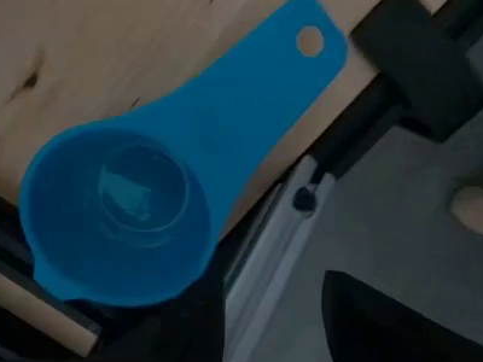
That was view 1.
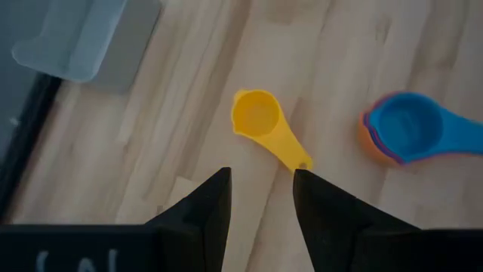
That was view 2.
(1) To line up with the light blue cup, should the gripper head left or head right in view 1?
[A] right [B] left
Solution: [B] left
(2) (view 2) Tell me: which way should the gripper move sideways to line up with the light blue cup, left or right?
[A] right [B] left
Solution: [A] right
